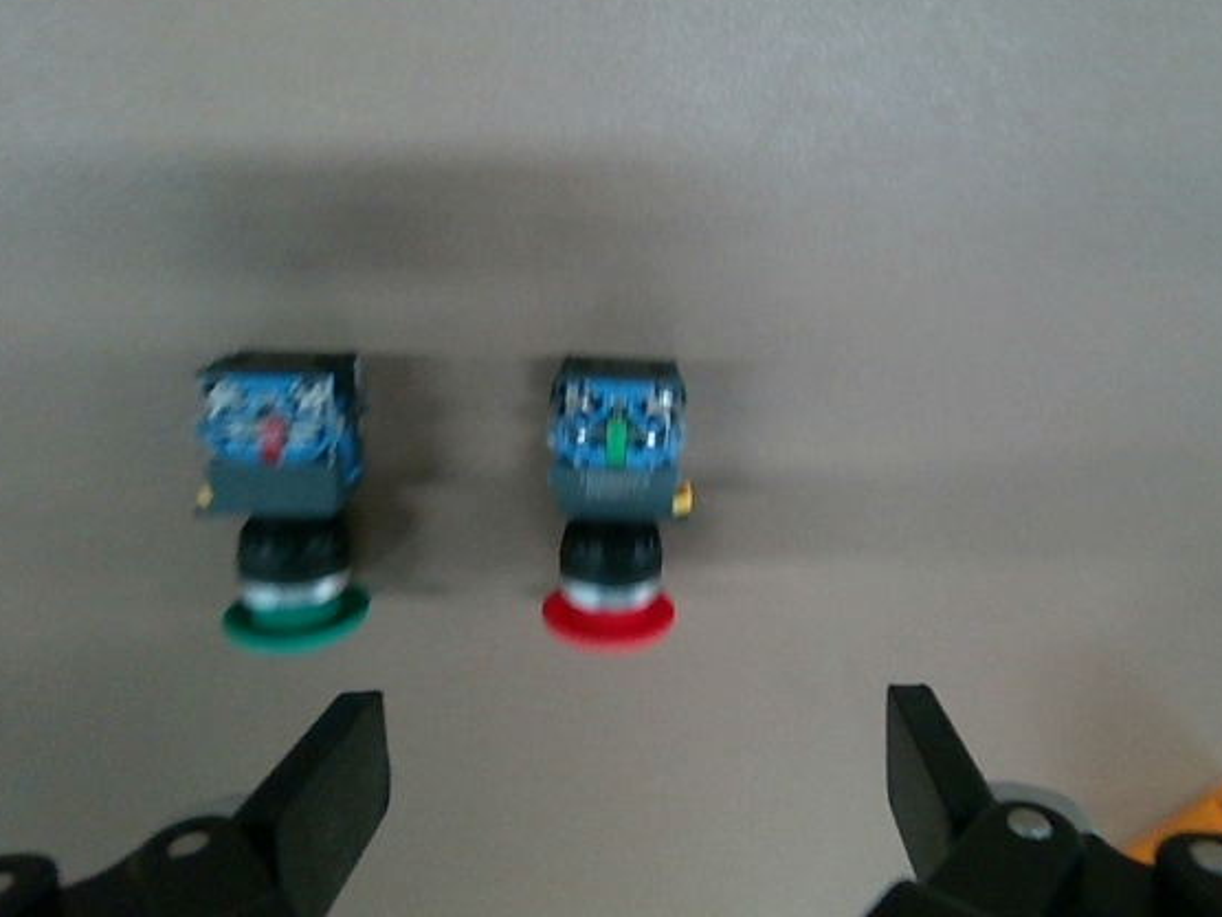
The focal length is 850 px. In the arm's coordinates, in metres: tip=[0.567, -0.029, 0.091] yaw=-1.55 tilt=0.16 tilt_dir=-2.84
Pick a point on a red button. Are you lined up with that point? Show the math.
Red button: at (609, 623)
Spot straight below the gripper: (638, 536)
Error right in the image ~ -0.009 m
Error up in the image ~ -0.027 m
Image right, in the arm's axes = (cos(yaw), sin(yaw)) = (cos(-1.55), sin(-1.55)) = (0.021, -1.000)
Image up, in the arm's axes = (-sin(yaw), cos(yaw)) = (1.000, 0.021)
Move = error right * image right + error up * image up = -0.009 * (0.021, -1.000) + (-0.027) * (1.000, 0.021) = (-0.027, 0.008) m
Target = tip + move = (0.567, -0.029) + (-0.027, 0.008) = (0.540, -0.021) m
Length of the move = sqrt((-0.027)**2 + 0.008**2) = 0.028 m
Lined up (within 0.02 m)? 0.028 >= 0.02, so no
